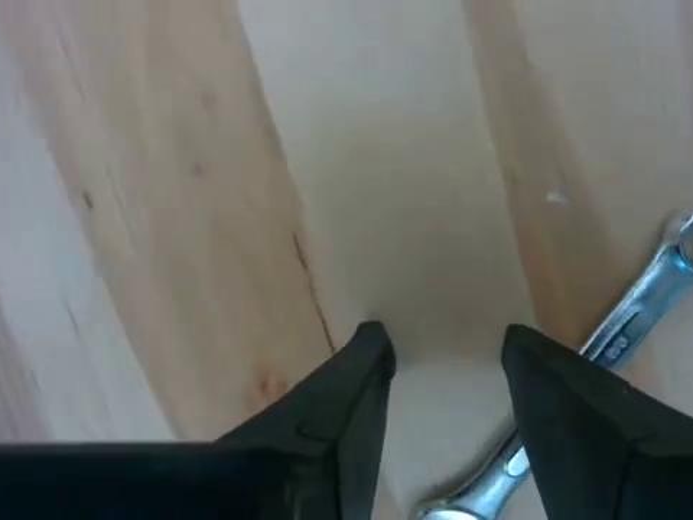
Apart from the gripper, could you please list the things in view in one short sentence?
A shiny metal wrench is lying on a wooden surface.
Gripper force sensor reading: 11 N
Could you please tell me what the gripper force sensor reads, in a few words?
It reads 11 N.
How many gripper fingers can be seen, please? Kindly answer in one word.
Two
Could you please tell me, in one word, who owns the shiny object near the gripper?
Unknown
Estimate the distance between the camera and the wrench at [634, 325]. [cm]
approx. 10.4 cm
